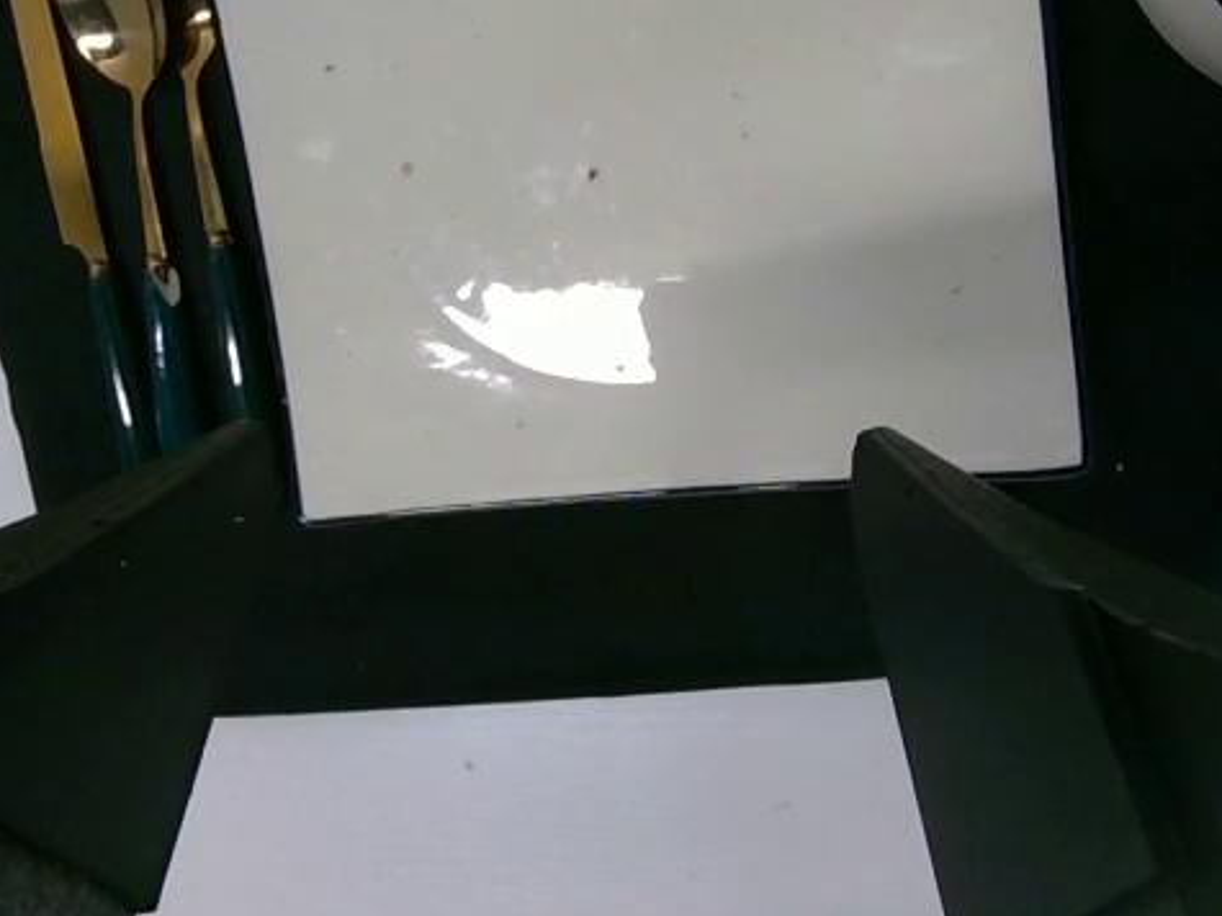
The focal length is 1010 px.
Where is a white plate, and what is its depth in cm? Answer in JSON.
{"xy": [634, 19], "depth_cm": 25.8}
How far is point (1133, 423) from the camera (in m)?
0.247
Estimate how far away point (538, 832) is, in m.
0.320
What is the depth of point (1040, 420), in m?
0.239
